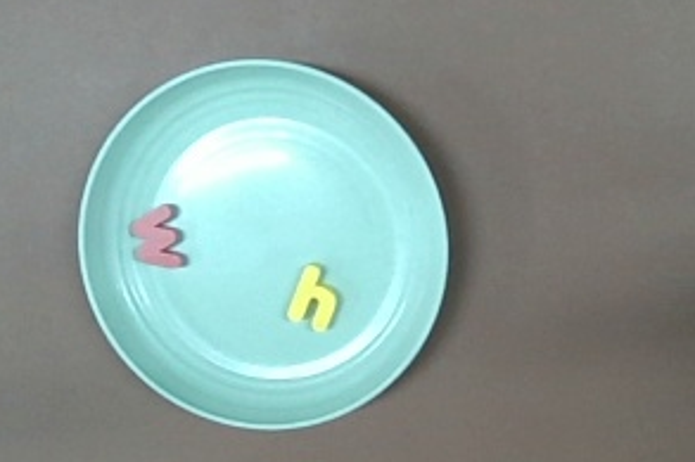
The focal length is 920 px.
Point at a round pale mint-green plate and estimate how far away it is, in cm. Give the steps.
Pixel: (285, 174)
Edges: (79, 244), (447, 244)
Apparent span = 447 - 79 = 368 px
True span ~ 20.0 cm
Distance = focal length * true span / apparent span = 920 * 20.0 / 368 = 50.0 cm
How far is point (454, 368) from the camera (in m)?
0.523
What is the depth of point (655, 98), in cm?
48.7
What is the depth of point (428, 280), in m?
0.493
